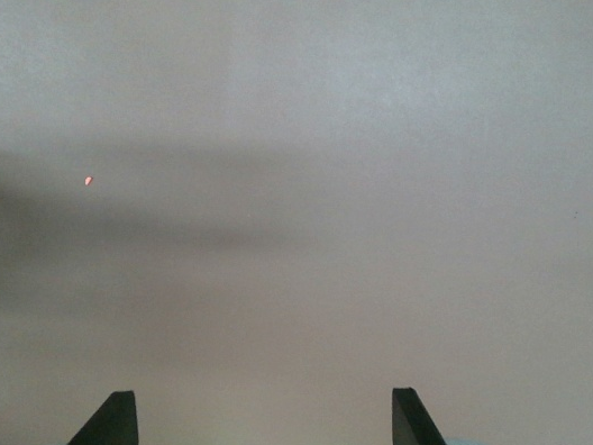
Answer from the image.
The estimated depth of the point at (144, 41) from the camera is 54 centimeters.
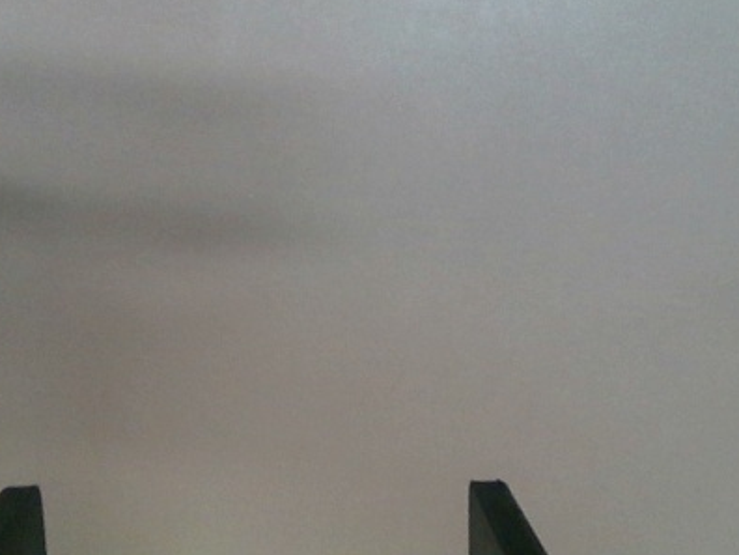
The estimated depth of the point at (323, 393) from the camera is 64 centimeters.
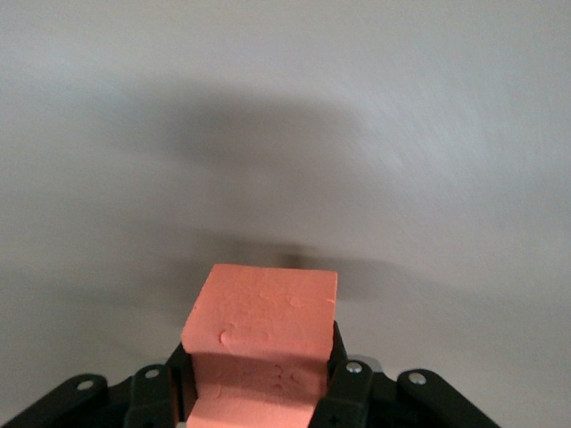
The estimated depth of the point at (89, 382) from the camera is 11 centimeters.
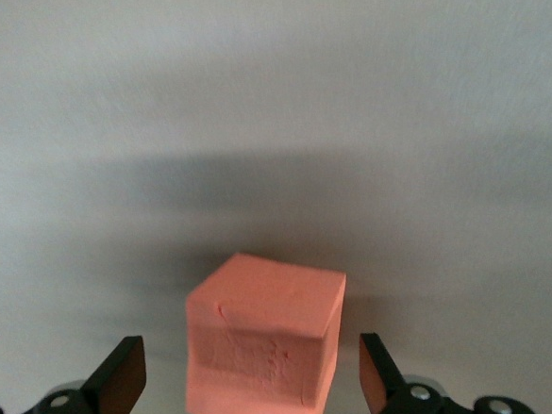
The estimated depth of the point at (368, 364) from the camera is 13 centimeters.
